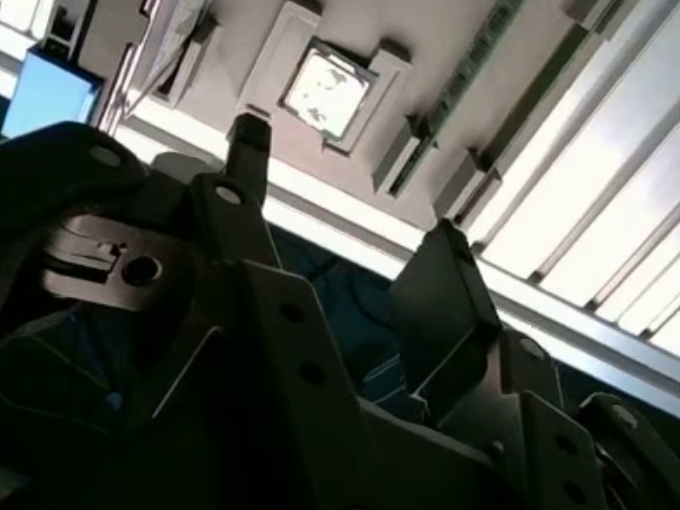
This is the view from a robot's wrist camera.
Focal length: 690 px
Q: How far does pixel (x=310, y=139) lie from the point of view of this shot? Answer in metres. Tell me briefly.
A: Looks like 0.343 meters.
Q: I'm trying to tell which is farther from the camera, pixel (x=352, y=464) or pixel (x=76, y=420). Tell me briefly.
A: Pixel (x=76, y=420), by depth.
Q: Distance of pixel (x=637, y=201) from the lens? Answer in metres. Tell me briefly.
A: Estimated at 0.374 meters.
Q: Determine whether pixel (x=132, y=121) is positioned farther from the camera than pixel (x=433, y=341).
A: Yes
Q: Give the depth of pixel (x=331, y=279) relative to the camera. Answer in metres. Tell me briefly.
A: Somewhere near 1.405 meters.
